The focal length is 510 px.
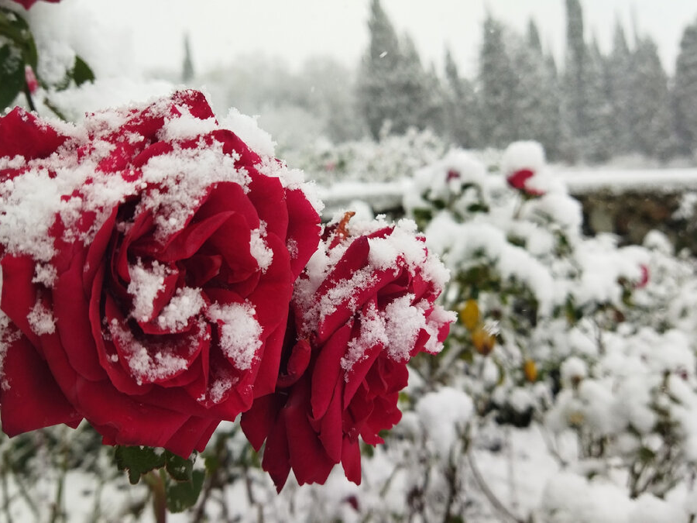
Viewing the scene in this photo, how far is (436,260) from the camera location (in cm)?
38

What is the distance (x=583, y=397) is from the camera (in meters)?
1.51

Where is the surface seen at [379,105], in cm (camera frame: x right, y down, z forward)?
(108, -538, 1769)

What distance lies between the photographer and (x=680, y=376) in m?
1.59

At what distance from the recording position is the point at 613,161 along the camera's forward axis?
23.8 meters

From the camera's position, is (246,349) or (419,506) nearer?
(246,349)

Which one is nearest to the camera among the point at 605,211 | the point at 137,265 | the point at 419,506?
the point at 137,265

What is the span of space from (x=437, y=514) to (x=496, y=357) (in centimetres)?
59

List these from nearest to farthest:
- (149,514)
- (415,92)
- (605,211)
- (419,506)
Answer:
(419,506), (149,514), (605,211), (415,92)

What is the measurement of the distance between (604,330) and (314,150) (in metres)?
4.84

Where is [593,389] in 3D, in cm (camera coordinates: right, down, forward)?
(70, 37, 149)

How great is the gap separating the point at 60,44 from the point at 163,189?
1.66 feet

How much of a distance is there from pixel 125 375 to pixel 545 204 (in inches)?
58.9

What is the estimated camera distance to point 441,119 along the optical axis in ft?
65.3

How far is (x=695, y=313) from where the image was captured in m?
2.57

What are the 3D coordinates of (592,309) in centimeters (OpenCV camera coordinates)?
(82, 16, 173)

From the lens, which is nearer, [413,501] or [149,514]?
[413,501]

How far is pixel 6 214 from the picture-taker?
0.25 m

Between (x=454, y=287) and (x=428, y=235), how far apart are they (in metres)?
0.45

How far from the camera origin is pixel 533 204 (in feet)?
5.30

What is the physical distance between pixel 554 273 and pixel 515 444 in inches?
37.1

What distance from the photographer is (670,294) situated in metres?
2.98

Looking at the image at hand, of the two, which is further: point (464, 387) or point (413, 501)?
point (464, 387)
